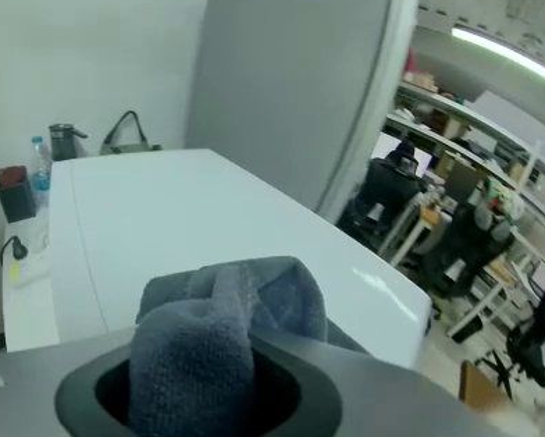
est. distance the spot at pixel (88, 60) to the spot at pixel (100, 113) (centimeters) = 16.9
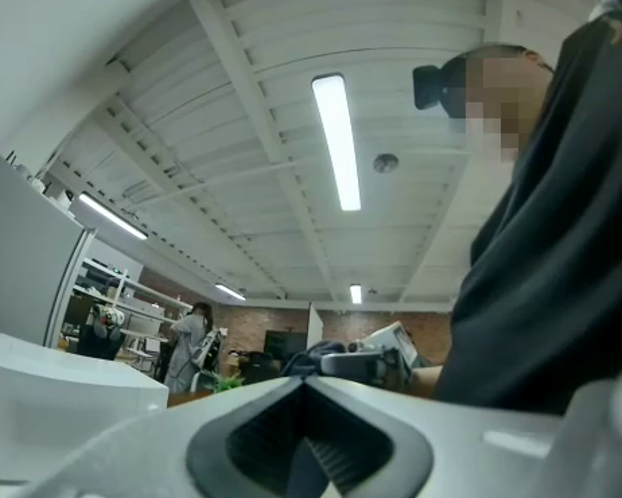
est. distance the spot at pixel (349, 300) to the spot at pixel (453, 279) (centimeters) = 220.3
